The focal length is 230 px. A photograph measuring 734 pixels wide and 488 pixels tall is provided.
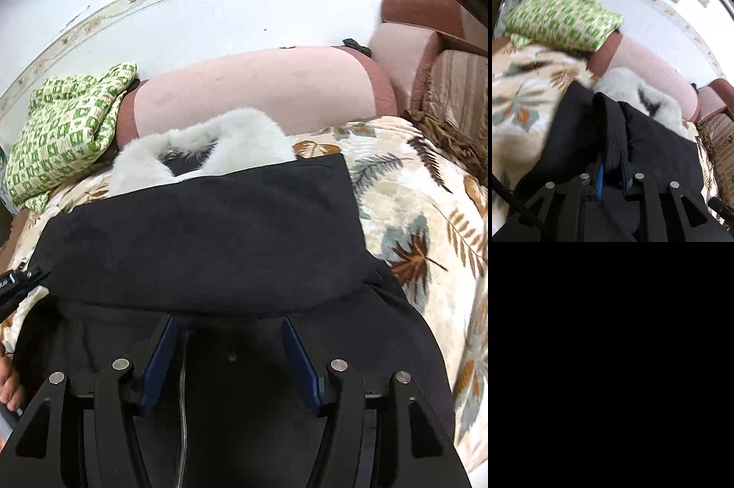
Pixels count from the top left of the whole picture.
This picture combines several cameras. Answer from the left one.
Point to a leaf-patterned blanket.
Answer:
[449, 240]

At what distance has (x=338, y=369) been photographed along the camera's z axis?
7.0cm

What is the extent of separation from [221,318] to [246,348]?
3.7cm

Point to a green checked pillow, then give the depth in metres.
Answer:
(67, 124), 0.391 metres

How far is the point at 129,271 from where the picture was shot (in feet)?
0.707

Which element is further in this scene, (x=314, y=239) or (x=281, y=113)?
(x=281, y=113)

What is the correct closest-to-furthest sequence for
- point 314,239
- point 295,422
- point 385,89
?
1. point 295,422
2. point 314,239
3. point 385,89

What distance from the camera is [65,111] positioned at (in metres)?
0.398

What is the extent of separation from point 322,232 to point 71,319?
31.8cm

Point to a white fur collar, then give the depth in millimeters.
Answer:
(202,149), 398 millimeters

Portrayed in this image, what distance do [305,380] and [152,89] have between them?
68.2cm

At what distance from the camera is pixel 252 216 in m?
0.223

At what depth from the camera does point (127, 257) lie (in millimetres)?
220

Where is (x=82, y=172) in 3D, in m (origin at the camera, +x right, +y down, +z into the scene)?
(-0.469, -0.222, 0.539)

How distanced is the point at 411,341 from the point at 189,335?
209 mm

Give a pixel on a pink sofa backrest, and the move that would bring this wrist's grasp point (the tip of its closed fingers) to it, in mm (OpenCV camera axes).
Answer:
(251,89), offset (32, -412, 335)

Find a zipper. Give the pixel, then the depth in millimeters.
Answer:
[182, 383], 180 millimeters

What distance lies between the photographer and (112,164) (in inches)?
22.40

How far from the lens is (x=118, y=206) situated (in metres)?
0.250

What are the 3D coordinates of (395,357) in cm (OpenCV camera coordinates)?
(12.5, 8.9, 14.1)

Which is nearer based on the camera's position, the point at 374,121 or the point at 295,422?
the point at 295,422

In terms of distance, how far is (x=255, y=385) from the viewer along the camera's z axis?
0.538 feet

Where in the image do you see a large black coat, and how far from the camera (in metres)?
(210, 232), 0.224 metres
